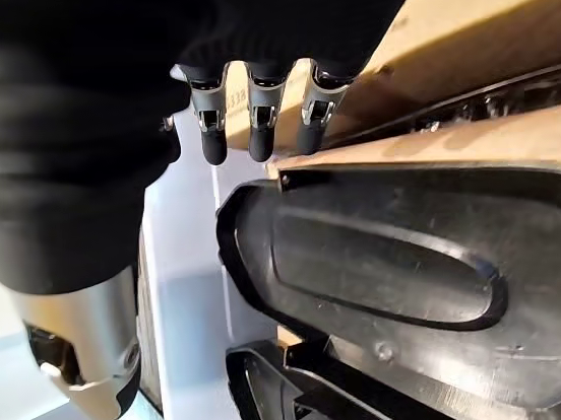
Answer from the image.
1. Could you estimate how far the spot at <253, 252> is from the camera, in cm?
38.1 cm
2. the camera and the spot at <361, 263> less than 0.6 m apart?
yep
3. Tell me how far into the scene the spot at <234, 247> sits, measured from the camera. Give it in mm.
396 mm
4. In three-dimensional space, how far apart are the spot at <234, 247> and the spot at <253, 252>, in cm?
3.0 cm
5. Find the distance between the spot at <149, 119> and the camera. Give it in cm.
5.8 cm
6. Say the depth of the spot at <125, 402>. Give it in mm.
83 mm
